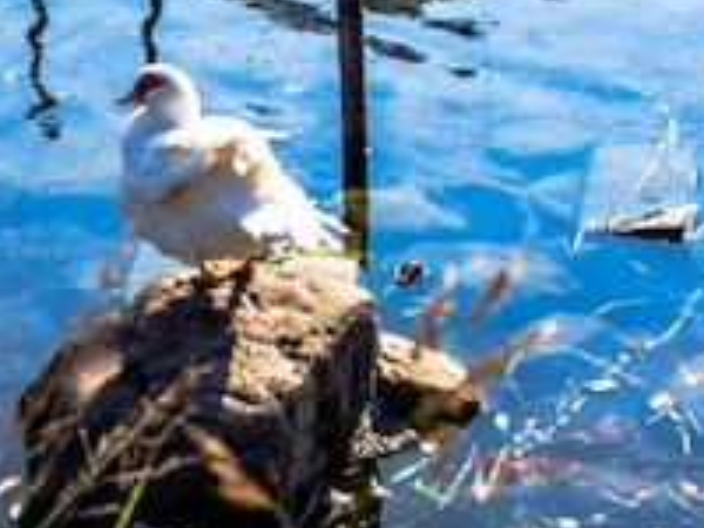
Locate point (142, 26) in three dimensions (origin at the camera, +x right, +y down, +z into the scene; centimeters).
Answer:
(-121, -138, 1237)

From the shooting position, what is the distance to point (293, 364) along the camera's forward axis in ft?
24.8

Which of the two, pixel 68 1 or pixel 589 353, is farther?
pixel 68 1

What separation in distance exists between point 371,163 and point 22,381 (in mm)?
2547

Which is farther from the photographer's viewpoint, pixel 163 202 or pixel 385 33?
pixel 385 33

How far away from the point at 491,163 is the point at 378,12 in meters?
2.09

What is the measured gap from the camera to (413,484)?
8016 millimetres

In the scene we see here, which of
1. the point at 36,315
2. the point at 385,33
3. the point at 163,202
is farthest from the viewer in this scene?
the point at 385,33

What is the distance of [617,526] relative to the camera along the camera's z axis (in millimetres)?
7830

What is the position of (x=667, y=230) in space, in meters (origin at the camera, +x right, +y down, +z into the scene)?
(1.40, -0.15, 9.74)

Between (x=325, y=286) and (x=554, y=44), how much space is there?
4286 mm

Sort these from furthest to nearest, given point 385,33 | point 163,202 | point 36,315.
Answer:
point 385,33 → point 36,315 → point 163,202

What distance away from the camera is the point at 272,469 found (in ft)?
24.0

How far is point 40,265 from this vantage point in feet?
31.8

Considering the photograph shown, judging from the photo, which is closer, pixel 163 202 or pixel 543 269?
pixel 163 202

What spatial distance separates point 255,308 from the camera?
25.8 feet

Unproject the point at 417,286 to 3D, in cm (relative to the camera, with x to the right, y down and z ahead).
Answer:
(28, 10, 949)

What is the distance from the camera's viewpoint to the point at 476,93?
11356 mm

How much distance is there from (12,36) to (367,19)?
2060mm

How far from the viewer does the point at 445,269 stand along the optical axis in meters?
9.58

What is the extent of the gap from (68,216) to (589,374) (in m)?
2.79

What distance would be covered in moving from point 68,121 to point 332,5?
1.96 m

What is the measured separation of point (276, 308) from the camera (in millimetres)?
7862
